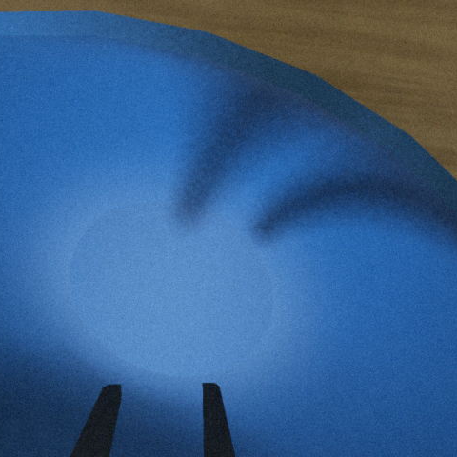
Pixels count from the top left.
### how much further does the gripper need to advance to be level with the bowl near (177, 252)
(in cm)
3.9 centimeters.

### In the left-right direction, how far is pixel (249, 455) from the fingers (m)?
Right: 0.027 meters.

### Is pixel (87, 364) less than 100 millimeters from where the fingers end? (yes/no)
Yes.

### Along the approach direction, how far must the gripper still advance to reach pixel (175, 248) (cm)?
3.9 centimeters.

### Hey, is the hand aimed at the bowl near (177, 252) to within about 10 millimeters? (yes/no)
No.

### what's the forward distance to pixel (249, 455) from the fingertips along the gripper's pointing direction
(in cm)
2.7 centimeters.

